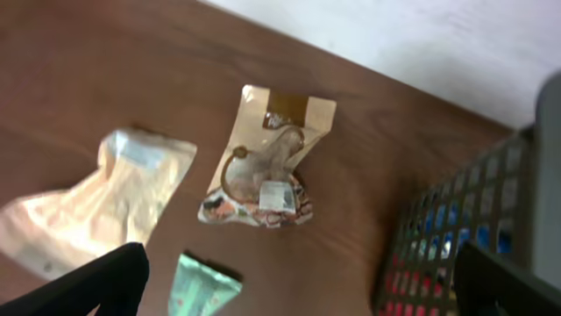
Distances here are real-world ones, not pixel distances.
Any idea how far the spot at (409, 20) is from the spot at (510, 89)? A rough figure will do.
0.22 meters or so.
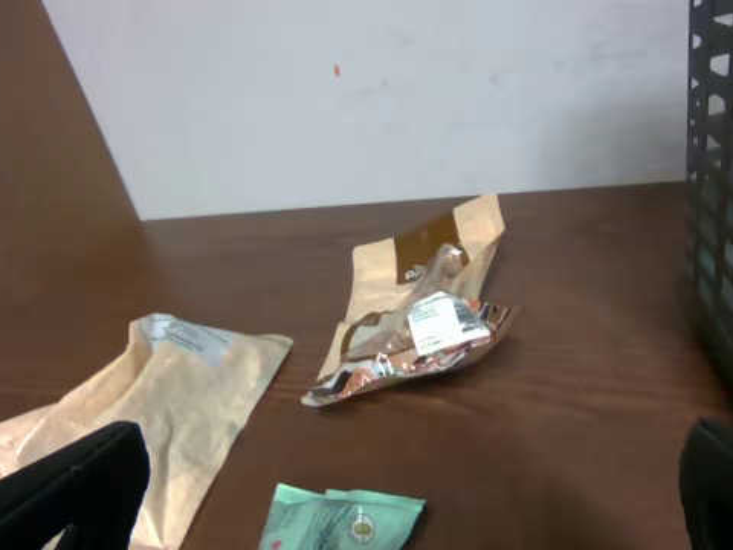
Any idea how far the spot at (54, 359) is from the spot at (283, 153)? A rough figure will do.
0.35 meters or so.
